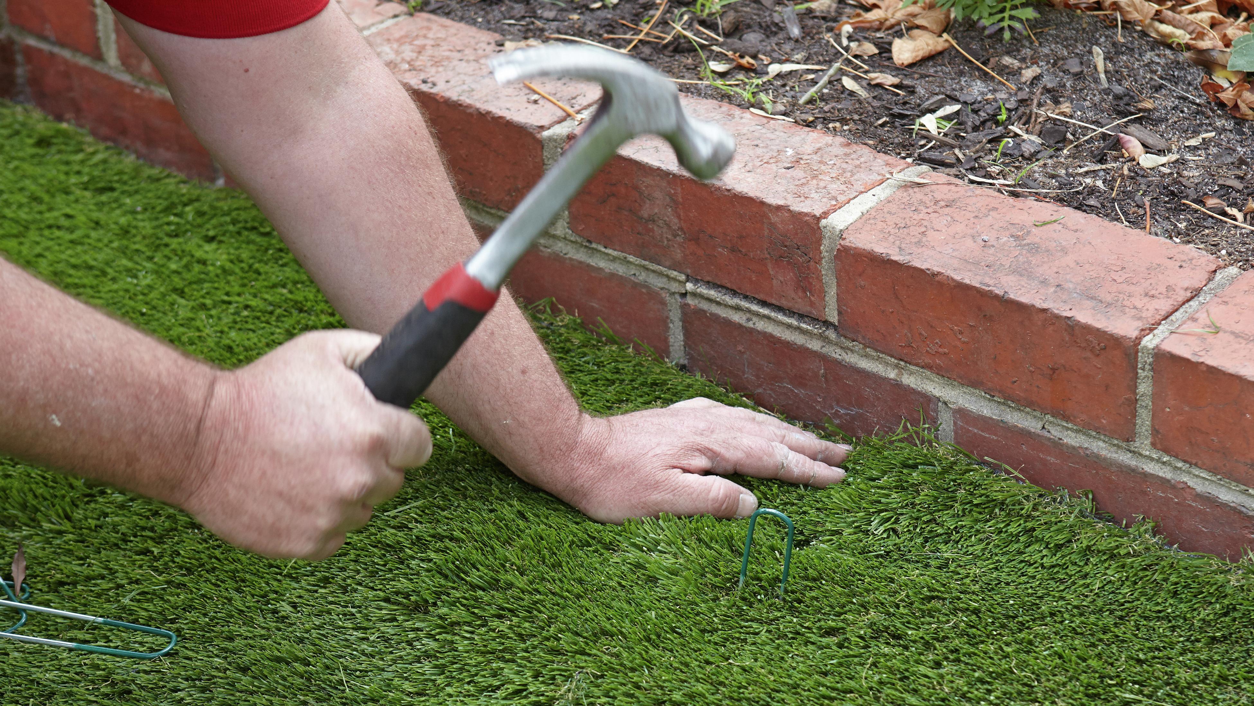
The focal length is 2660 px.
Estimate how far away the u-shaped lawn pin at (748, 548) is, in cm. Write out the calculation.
Opposite edges: (755, 510), (742, 588)
True span ≈ 5.5 cm
Span in the image = √((755 − 742)² + (588 − 510)²) = 79 px
Depth = focal length × true span / span in the image = 2660 × 5.5 / 79 = 185.2 cm
